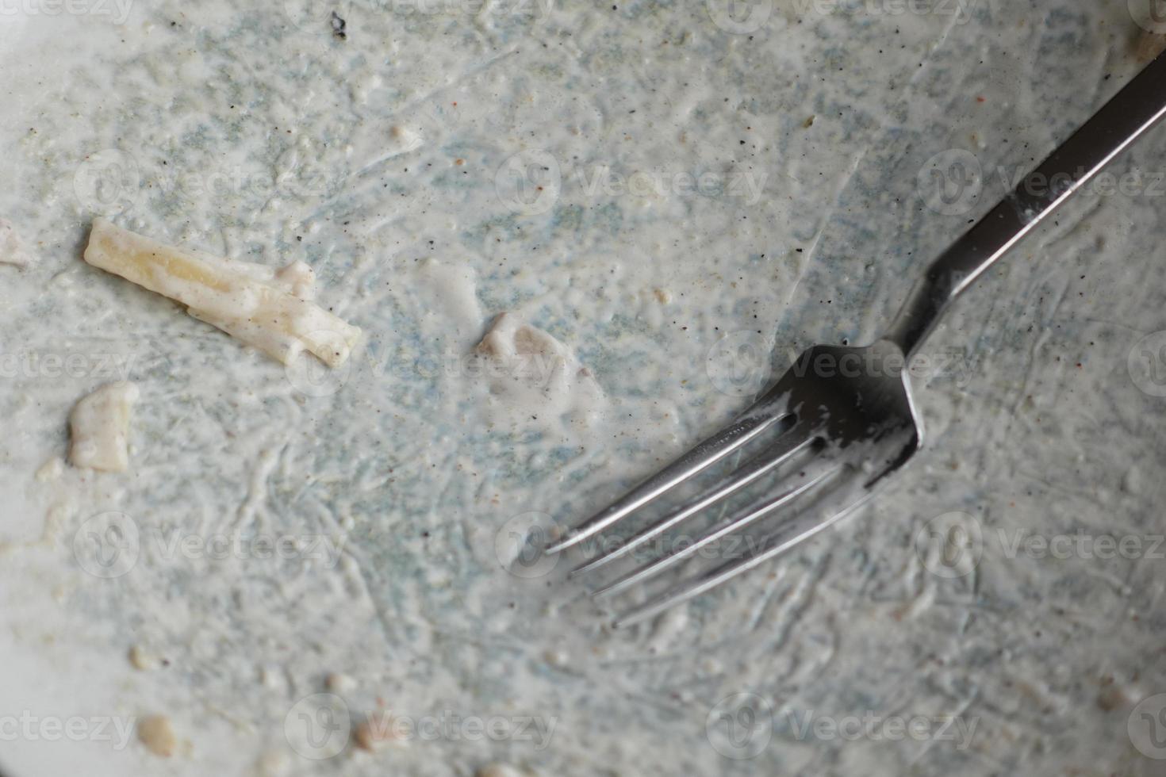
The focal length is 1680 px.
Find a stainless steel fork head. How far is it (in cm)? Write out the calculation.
Pixel: (803, 446)
Opposite edges: (596, 593), (907, 380)
Apparent size = √((907 - 596)² + (593 - 380)²) = 377 px
Physical size ≈ 6.1 cm
Distance = focal length · physical size / apparent size = 1680 · 6.1 / 377 = 27.2 cm
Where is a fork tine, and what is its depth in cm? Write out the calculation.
Pixel: (754, 559)
Opposite edges: (615, 625), (871, 491)
Apparent size = √((871 - 615)² + (625 - 491)²) = 289 px
Physical size ≈ 4.6 cm
Distance = focal length · physical size / apparent size = 1680 · 4.6 / 289 = 26.7 cm
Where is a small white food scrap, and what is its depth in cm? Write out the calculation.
Pixel: (230, 293)
Opposite edges: (90, 238), (354, 345)
Apparent size = √((354 - 90)² + (345 - 238)²) = 285 px
Physical size ≈ 4.8 cm
Distance = focal length · physical size / apparent size = 1680 · 4.8 / 285 = 28.3 cm
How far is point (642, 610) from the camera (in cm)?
26.2
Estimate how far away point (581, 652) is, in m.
0.263
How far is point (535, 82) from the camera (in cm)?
31.2
